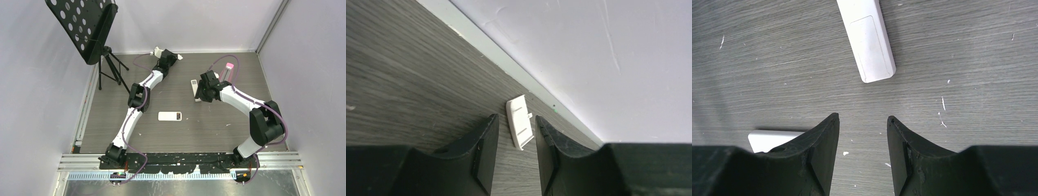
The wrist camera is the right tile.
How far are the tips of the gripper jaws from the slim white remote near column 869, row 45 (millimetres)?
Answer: approximately 73 mm
